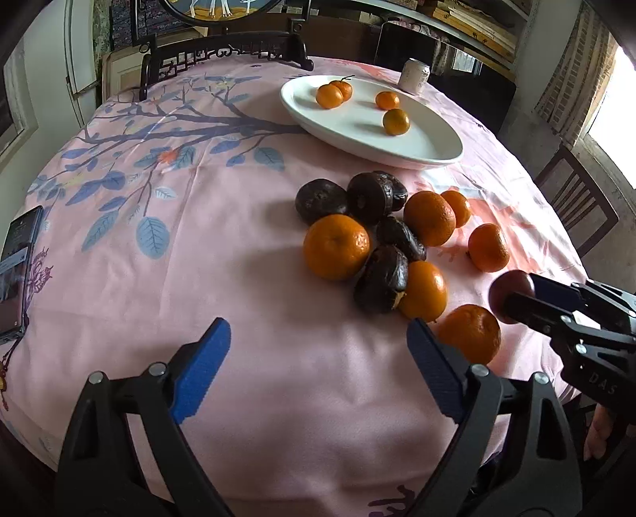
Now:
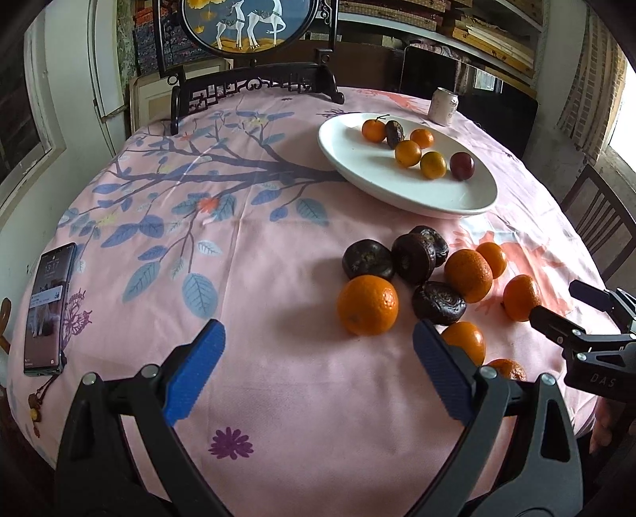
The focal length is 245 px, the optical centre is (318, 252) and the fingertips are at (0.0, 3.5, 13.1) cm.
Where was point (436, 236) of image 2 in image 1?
[395, 180]
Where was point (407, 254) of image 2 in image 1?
[363, 194]
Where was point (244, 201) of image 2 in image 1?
[203, 150]
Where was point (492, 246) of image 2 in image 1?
[456, 195]
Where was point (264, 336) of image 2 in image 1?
[215, 270]
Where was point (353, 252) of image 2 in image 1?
[306, 191]
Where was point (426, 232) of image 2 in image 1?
[384, 175]
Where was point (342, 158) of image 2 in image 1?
[302, 110]
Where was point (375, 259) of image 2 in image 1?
[329, 196]
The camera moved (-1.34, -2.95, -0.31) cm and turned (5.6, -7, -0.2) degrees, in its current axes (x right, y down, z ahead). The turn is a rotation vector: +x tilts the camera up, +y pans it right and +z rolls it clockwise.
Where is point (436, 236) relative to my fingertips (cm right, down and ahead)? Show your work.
In image 1: (395, 180)
Lens distortion: too large to triangulate
Depth ≈ 20.6 cm
Right of the camera ≈ 10.9 cm
Down from the camera ≈ -1.5 cm
Offset = (right, down, depth) - fingertips = (10.9, -1.5, 20.6) - (0.0, 3.5, 13.1) = (10.9, -5.0, 7.5) cm
Between the fingers? no
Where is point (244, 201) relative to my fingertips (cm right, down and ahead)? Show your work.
In image 1: (203, 150)
Lens distortion: too large to triangulate
Depth ≈ 24.1 cm
Right of the camera ≈ -7.6 cm
Down from the camera ≈ -5.3 cm
Offset = (right, down, depth) - fingertips = (-7.6, -5.3, 24.1) - (0.0, 3.5, 13.1) = (-7.6, -8.8, 11.0) cm
Between the fingers? no
